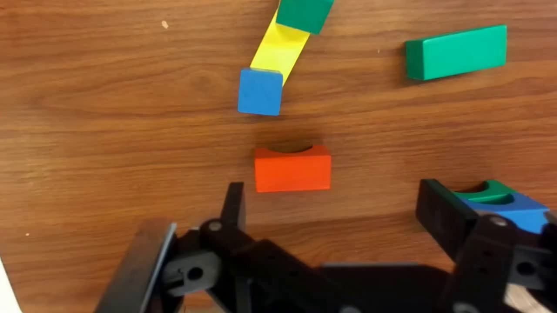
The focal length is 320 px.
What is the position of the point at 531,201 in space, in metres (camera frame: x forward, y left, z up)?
(0.235, -0.186, -0.032)

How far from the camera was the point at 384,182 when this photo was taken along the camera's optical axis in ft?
0.93

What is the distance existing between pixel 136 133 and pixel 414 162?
0.24m

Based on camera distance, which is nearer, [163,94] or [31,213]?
[163,94]

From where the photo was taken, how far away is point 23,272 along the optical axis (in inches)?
12.19

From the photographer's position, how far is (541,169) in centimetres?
28.5

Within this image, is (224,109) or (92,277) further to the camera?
(92,277)

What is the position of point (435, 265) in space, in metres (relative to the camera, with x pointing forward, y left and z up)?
(0.312, -0.153, -0.105)

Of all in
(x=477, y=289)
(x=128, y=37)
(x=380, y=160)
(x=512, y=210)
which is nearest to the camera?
(x=477, y=289)

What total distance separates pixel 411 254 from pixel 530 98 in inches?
6.71

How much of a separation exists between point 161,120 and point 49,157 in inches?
4.09

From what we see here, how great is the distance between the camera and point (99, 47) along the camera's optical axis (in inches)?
9.72

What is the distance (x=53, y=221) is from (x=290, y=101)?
0.788ft

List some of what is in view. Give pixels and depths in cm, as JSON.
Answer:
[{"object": "orange block", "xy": [293, 171], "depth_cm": 23.9}]

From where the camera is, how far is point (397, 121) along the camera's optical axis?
0.27 m

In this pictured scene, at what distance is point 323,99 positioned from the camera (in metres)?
0.26

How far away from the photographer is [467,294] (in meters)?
0.07

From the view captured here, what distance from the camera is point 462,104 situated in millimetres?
266
